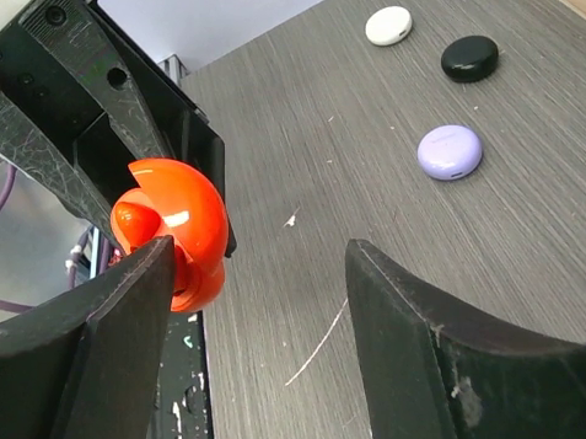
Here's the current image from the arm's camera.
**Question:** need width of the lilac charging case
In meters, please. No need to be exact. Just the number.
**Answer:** 0.05

